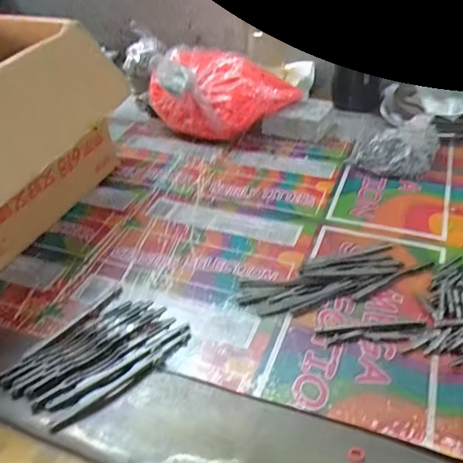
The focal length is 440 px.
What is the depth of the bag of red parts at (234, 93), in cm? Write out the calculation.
Opposite edges: (149, 81), (302, 98)
Physical span ≈ 18.9 cm
Span in pixels = √((302 − 149)² + (98 − 81)²) = 154 px
Depth = focal length × physical span / span in pixels = 440 × 18.9 / 154 = 54.0 cm
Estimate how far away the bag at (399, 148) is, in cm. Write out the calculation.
Opposite edges: (348, 161), (437, 132)
Physical span ≈ 10.0 cm
Span in pixels = √((437 − 348)² + (161 − 132)²) = 94 px
Depth = focal length × physical span / span in pixels = 440 × 10.0 / 94 = 46.8 cm
